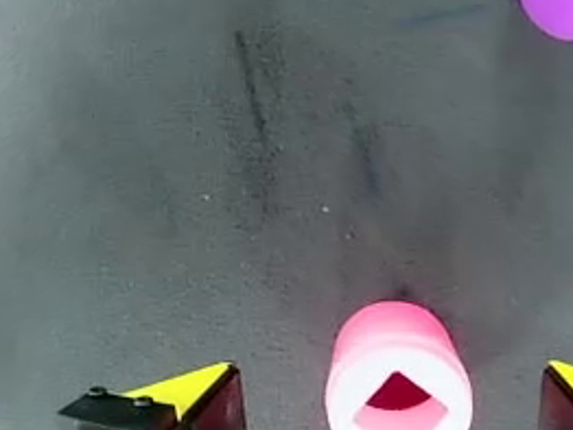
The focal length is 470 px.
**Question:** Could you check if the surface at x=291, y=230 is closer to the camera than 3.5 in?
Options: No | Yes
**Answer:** No

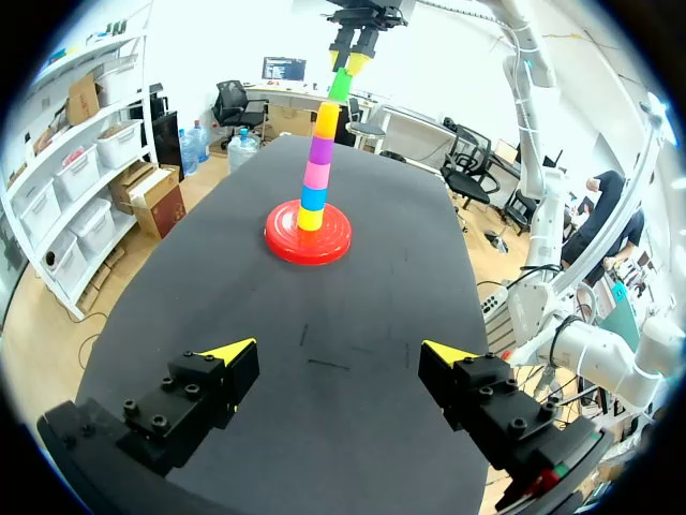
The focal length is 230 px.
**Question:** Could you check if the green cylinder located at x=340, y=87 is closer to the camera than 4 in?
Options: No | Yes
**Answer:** No

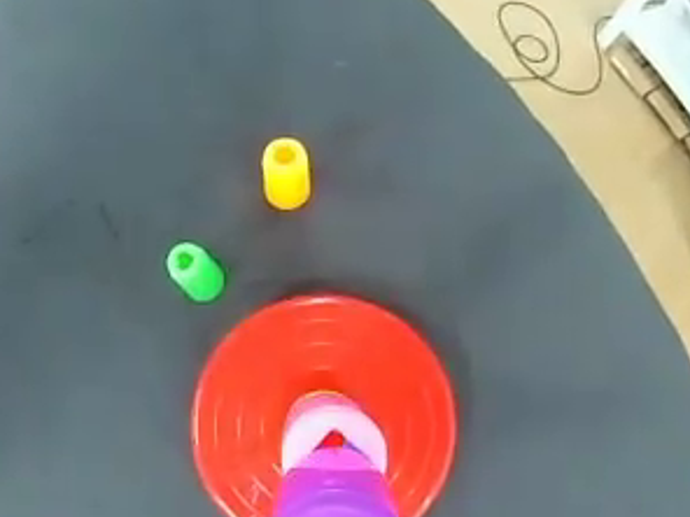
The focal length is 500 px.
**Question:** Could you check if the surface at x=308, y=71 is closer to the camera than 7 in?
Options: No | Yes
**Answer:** No

